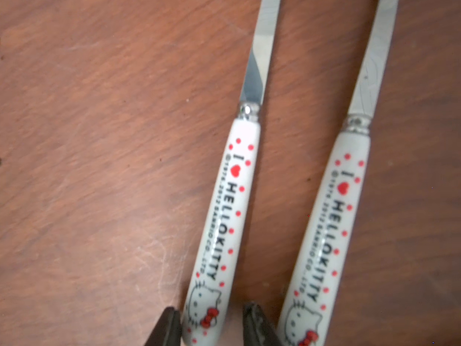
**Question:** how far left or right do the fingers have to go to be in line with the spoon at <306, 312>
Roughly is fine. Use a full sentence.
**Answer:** With respect to the gripper tips, the lateral displacement of the spoon at <306, 312> is 3 cm to the right.

